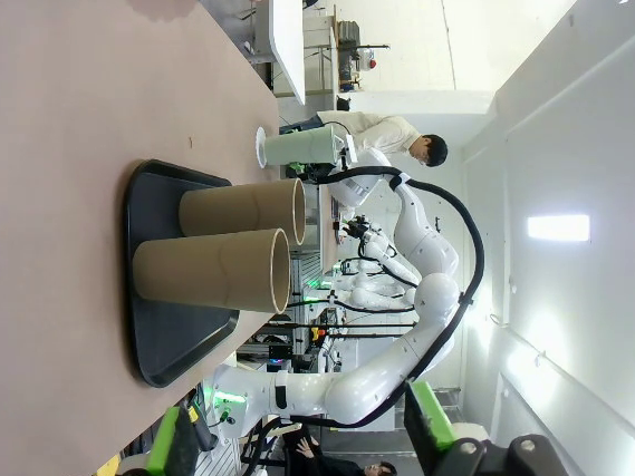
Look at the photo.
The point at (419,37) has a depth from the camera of 3.85 metres.
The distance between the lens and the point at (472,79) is 3.84 metres.
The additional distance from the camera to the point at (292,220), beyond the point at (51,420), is 0.24 metres.
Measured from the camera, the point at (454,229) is 4.58 metres away.
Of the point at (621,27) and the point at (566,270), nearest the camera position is the point at (621,27).
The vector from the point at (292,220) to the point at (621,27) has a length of 2.62 metres.
